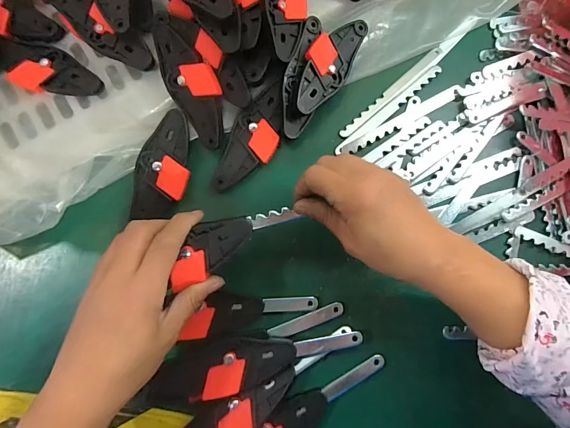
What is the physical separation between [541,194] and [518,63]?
144 mm

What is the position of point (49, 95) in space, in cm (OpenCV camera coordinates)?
(-23.2, -12.1, 38.4)

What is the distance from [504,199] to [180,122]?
1.111 ft

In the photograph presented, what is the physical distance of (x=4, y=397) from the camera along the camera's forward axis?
377 mm

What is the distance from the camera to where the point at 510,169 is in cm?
34.9

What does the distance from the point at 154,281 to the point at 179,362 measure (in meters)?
0.12

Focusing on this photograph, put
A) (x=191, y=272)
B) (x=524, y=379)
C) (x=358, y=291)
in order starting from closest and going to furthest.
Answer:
(x=524, y=379) → (x=191, y=272) → (x=358, y=291)

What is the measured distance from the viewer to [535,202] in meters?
0.34

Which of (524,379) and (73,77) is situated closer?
(524,379)

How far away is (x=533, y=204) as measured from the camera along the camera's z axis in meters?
0.34

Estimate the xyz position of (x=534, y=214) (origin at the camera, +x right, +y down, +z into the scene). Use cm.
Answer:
(25.6, 0.0, 33.8)

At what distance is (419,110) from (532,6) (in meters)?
0.16

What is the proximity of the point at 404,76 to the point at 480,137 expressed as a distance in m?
0.10

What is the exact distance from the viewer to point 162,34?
354mm

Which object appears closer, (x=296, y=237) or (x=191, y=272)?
(x=191, y=272)

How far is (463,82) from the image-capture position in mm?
358

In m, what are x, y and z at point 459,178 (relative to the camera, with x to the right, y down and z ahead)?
(0.183, -0.037, 0.351)

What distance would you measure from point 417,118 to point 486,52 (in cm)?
11.2

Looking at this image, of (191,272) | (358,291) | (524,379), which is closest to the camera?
(524,379)

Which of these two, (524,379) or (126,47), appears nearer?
(524,379)

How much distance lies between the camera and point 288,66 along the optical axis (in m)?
0.35

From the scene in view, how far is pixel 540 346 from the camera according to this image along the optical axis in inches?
8.76

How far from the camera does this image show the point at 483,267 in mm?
249
